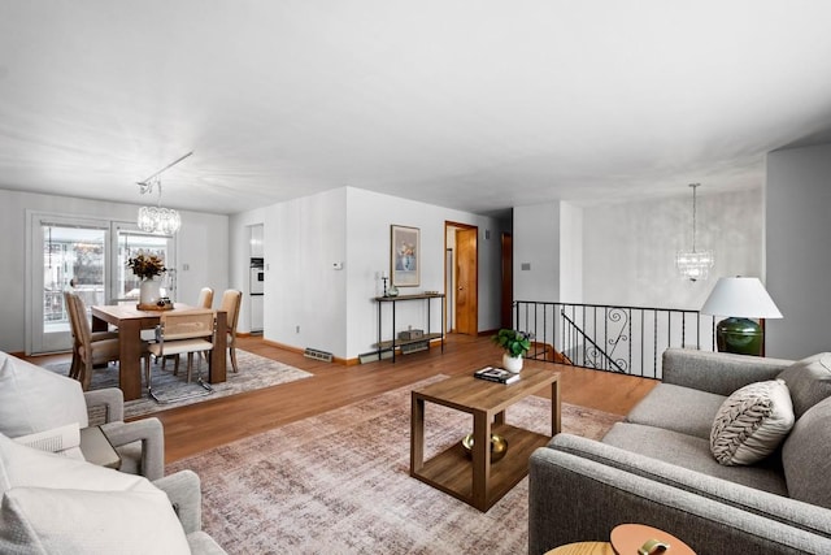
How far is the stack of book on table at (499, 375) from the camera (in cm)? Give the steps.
Edges: (476, 371), (519, 379)
Actual span ≈ 29.1 cm
Span in pixels = √((519 - 476)² + (379 - 371)²) = 44 px
Focal length ≈ 390 px
Depth = focal length × actual span / span in pixels = 390 × 29.1 / 44 = 257.9 cm
